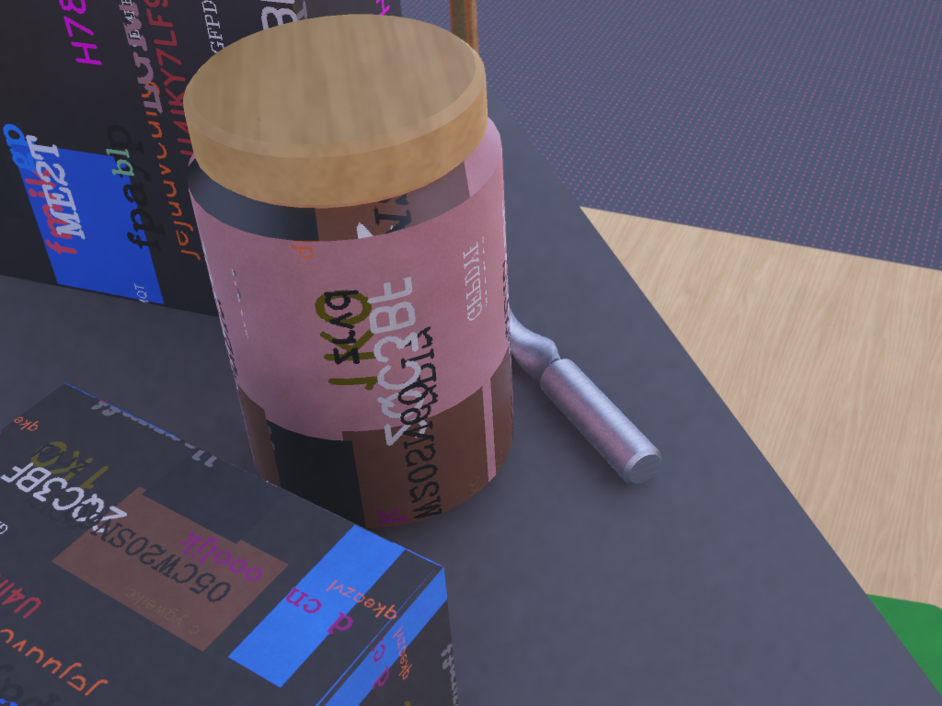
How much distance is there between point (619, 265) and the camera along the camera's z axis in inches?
15.44

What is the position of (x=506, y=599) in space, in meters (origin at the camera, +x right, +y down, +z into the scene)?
(0.009, 0.060, 0.287)

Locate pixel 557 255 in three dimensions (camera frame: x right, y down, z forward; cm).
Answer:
(2.9, -3.3, 39.9)

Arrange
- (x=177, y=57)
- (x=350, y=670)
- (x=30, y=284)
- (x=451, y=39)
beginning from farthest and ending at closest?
(x=30, y=284)
(x=177, y=57)
(x=451, y=39)
(x=350, y=670)

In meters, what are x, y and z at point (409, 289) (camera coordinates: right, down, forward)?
(-0.013, -0.014, 0.256)

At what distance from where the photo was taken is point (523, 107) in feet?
7.82

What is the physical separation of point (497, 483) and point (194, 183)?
11.4cm

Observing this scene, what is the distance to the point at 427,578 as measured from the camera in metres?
0.21

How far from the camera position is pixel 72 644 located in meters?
0.21

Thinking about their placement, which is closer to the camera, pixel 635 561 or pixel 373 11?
pixel 635 561

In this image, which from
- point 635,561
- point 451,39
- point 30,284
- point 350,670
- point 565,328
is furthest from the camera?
point 30,284

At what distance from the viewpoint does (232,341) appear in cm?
28.2

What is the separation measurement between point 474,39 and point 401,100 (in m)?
0.28

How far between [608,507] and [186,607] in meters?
0.13

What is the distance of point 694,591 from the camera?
28.6 centimetres

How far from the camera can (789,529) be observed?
11.78 inches

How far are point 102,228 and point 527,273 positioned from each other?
0.14m

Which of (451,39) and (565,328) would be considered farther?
(565,328)

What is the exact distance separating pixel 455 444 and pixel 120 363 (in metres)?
0.13

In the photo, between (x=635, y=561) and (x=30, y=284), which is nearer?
(x=635, y=561)

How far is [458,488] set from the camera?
0.985ft

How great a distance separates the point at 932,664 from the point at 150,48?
1.626 feet

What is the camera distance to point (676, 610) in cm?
28.2
